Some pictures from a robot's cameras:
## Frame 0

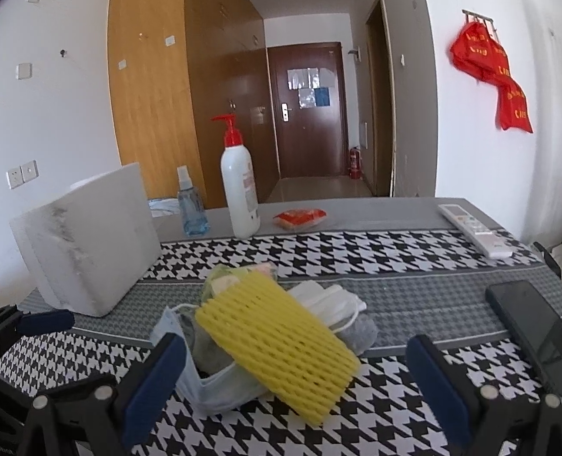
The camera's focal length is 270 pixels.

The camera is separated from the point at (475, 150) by 106.1 centimetres.
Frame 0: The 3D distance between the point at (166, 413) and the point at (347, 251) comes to 28.8 centimetres.
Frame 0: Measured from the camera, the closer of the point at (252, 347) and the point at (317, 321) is the point at (252, 347).
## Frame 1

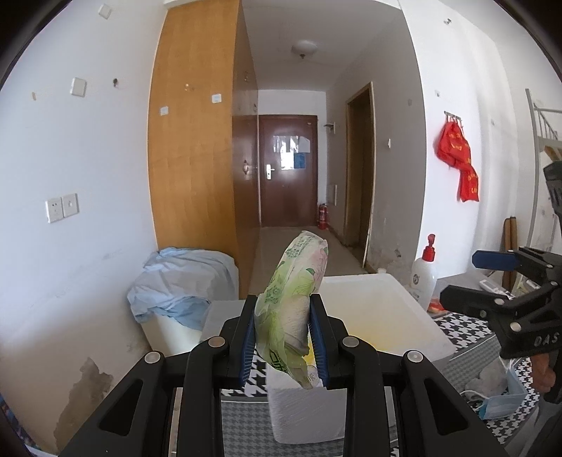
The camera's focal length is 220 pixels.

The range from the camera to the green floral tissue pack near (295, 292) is 10.8 centimetres.
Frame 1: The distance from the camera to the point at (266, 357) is 9.6 centimetres.
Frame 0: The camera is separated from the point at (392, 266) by 30.3 centimetres.
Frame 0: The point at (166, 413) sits 15.4 centimetres from the camera.
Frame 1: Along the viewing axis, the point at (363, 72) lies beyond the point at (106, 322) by 97.8 centimetres.
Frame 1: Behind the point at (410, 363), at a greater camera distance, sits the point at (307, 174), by 356.2 centimetres.
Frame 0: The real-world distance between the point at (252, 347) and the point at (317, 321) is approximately 5.5 centimetres.
